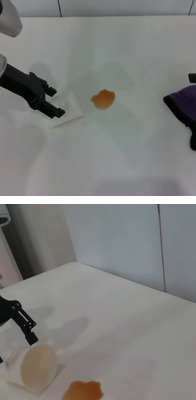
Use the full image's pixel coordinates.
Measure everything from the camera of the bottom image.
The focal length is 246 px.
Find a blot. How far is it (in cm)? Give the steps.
Position in the image: (83, 392)
Endpoints: (66, 390), (101, 390)
Size in the image = 101 - 66 = 35 px
True size ~ 5.4 cm
Depth = focal length * true size / size in the image = 246 * 5.4 / 35 = 38.0 cm
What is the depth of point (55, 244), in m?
1.408
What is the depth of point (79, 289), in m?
0.694
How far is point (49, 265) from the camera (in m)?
1.622
